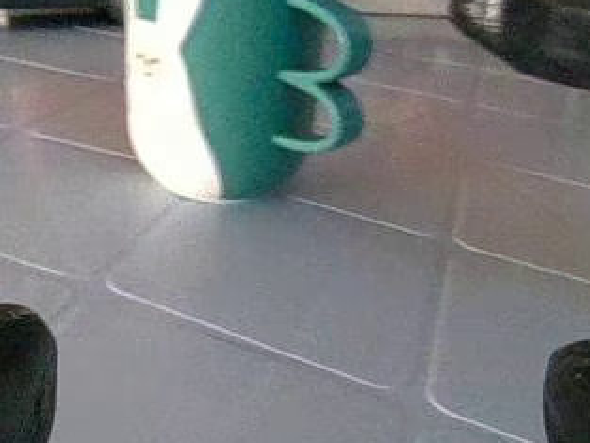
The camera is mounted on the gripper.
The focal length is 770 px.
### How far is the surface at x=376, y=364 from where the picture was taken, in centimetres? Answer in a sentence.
The distance between the lens and the surface at x=376, y=364 is 23.4 cm.

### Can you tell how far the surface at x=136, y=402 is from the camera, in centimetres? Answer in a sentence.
In this image, the depth of the surface at x=136, y=402 is roughly 20.4 cm.

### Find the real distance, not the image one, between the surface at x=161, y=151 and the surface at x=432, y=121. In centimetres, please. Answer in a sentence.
The surface at x=161, y=151 and the surface at x=432, y=121 are 20.4 cm apart.

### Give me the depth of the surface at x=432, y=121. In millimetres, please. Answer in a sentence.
The surface at x=432, y=121 sits 466 mm from the camera.

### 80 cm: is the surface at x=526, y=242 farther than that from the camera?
No.

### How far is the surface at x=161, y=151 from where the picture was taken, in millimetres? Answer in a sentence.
From the viewpoint of this photo, the surface at x=161, y=151 is 316 mm away.

